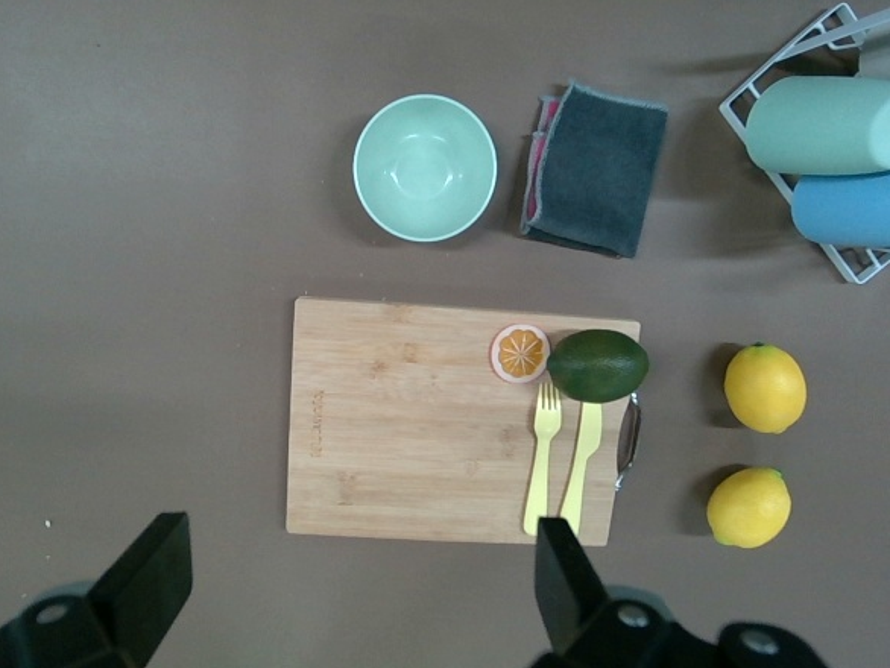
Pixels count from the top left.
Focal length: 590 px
Distance from the end of the fingers to the orange slice, please. Use cm.
Answer:
41.3 cm
Must the jaws be moved left so they line up with the cutting board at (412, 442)? Yes or no?
Answer:
no
Moving forward 20 cm along where it's aimed, does the hand stay short of the cutting board? Yes or no?
Answer:
yes
